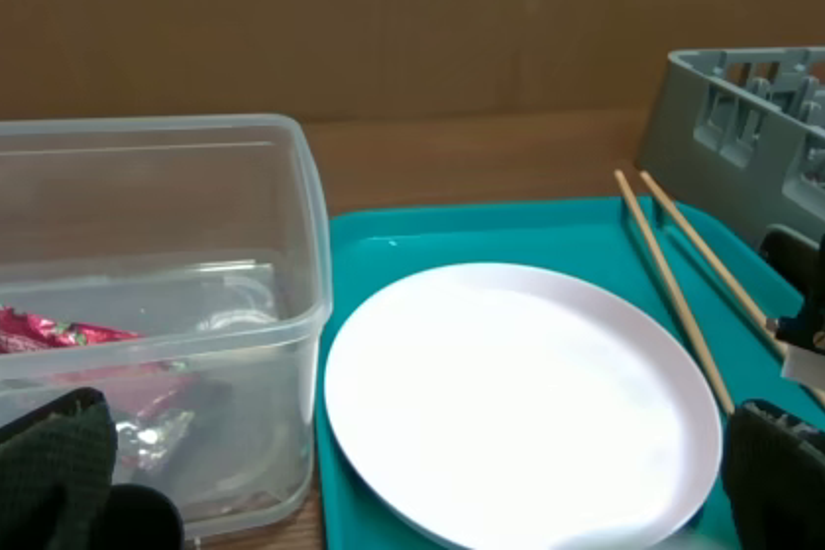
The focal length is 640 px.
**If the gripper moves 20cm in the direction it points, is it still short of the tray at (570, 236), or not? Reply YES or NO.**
YES

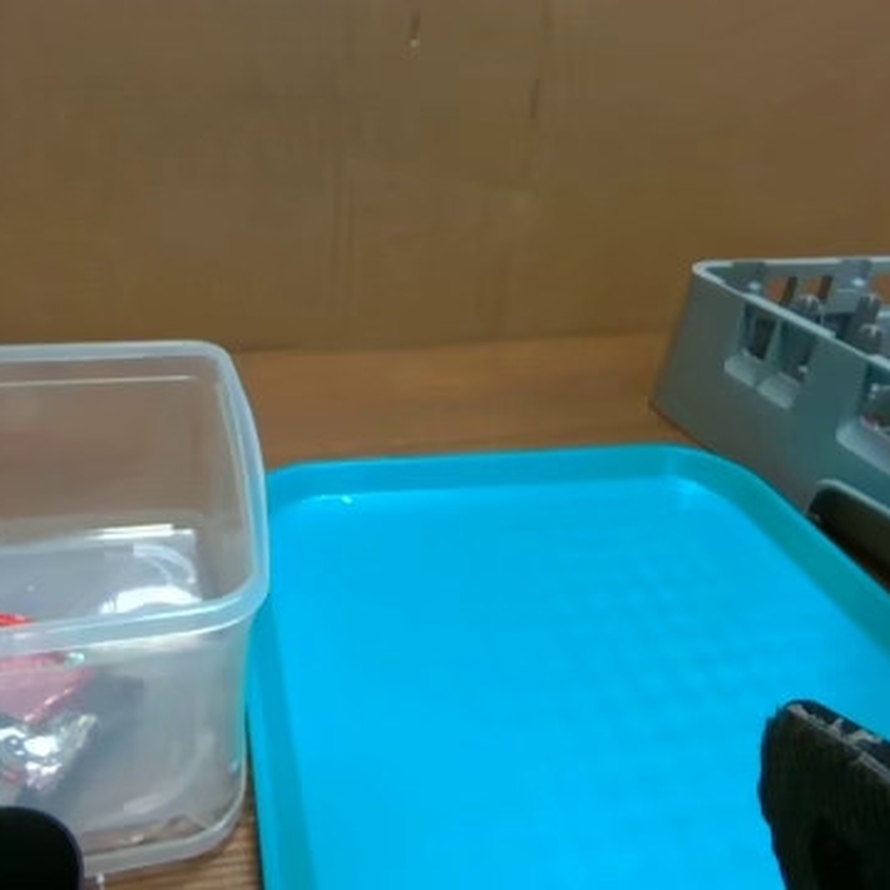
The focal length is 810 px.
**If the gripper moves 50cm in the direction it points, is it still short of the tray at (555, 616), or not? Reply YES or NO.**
NO

